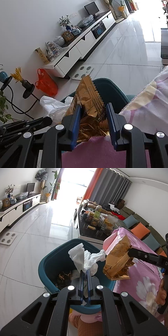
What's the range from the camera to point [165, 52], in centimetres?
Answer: 54.6cm.
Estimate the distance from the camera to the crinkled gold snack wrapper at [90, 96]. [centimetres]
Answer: 12.2cm.
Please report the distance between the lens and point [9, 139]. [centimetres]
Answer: 11.2cm.
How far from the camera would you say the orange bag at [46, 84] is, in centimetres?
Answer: 152.2cm.
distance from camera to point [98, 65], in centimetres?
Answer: 155.8cm.
